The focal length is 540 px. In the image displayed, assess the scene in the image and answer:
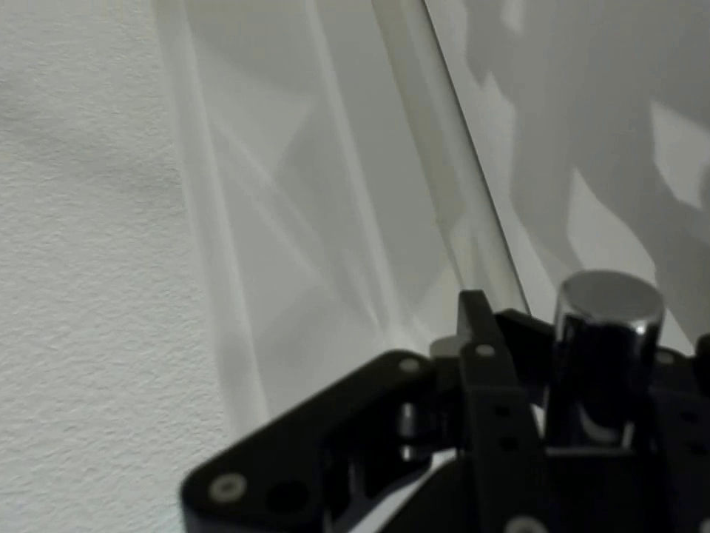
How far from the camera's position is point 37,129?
350mm

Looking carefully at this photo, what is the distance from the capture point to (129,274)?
333mm

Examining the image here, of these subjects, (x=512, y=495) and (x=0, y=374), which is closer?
(x=512, y=495)

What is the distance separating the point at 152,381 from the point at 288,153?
0.163 meters

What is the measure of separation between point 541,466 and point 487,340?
0.051 meters

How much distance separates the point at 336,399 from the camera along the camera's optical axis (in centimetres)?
10.7

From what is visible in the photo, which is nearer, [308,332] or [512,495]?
[512,495]

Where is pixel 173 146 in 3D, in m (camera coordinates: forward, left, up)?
(0.363, 0.118, 0.079)

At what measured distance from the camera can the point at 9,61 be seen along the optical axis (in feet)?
1.185

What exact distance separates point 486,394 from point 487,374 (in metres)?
0.012

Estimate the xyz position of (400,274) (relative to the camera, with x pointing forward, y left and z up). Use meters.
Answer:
(0.225, -0.019, -0.003)

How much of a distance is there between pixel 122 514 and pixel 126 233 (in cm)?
15.9

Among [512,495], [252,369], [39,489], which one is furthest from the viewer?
[39,489]

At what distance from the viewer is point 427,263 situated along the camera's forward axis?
0.750 feet

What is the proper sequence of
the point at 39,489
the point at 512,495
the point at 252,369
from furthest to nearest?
the point at 39,489, the point at 252,369, the point at 512,495

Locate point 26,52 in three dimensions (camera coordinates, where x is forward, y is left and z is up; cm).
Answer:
(36.6, 21.2, 13.9)

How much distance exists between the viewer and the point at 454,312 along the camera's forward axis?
8.83 inches

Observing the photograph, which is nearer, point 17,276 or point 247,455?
point 247,455

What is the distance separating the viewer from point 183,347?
0.327 m

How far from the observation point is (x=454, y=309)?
22.5 cm

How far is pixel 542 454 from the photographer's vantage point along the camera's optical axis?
0.277 feet

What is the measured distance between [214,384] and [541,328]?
0.776 feet
